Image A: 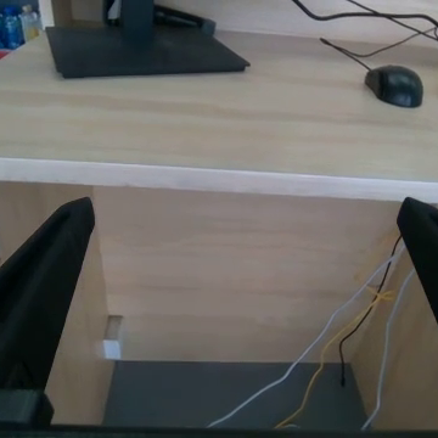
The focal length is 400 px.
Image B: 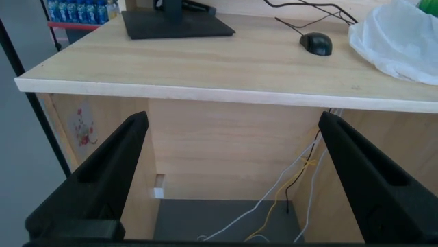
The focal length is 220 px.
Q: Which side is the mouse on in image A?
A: right
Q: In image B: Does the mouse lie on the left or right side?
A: right
